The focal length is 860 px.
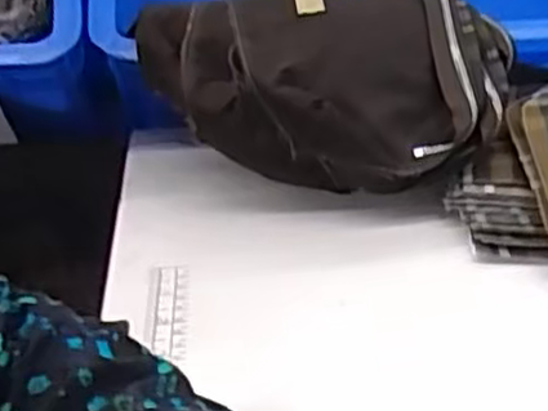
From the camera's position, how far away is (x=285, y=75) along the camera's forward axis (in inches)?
21.18

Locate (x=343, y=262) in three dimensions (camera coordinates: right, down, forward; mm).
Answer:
(42, 34, 519)

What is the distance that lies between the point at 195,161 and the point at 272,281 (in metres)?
0.13

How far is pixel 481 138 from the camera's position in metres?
0.54

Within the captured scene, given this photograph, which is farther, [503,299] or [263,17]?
[263,17]

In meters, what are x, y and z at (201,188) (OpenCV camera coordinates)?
(-0.046, -0.011, 0.583)

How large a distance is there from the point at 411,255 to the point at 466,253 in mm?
33

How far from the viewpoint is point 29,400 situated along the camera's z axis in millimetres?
336

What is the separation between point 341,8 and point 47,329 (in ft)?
1.09

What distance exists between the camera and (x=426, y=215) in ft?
1.78

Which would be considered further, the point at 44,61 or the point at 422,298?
the point at 44,61

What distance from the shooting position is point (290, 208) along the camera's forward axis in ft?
1.85

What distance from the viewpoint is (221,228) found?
0.56m

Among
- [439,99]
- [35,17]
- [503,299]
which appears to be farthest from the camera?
[35,17]

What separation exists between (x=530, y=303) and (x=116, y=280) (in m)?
0.25

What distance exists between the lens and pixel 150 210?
0.57 meters

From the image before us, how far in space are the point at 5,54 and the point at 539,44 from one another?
0.37 meters

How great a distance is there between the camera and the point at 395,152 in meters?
0.53

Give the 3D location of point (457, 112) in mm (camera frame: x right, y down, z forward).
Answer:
(118, -60, 549)

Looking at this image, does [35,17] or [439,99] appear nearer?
[439,99]

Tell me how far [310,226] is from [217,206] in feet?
0.21

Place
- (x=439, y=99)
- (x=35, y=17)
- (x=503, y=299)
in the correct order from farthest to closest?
(x=35, y=17), (x=439, y=99), (x=503, y=299)

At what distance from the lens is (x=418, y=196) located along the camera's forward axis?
1.778 ft
